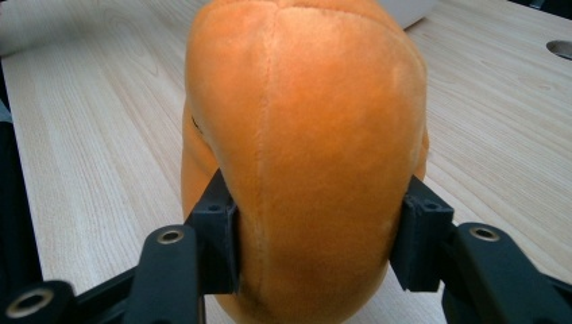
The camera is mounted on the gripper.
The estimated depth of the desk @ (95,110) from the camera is 26.5cm.
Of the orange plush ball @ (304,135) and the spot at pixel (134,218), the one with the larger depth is the spot at pixel (134,218).
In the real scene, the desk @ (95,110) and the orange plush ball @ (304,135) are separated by 27.1cm, point to point.
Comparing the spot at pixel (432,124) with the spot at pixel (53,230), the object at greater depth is the spot at pixel (432,124).
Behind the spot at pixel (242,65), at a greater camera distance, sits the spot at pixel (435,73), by 23.1cm.
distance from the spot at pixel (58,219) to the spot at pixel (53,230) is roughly 0.8cm
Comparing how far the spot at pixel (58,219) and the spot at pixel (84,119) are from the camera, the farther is the spot at pixel (84,119).
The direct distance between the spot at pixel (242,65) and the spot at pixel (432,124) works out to 22.4cm.
